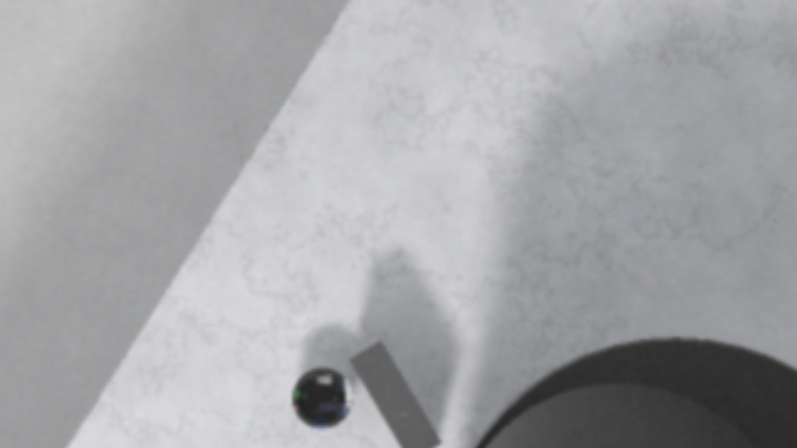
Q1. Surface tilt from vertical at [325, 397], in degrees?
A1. ~89 degrees

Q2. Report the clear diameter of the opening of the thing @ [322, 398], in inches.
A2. ~1.2 inches

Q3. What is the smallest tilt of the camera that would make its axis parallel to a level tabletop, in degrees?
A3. ~81 degrees

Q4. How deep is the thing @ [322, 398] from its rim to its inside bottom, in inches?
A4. ~1.0 inches

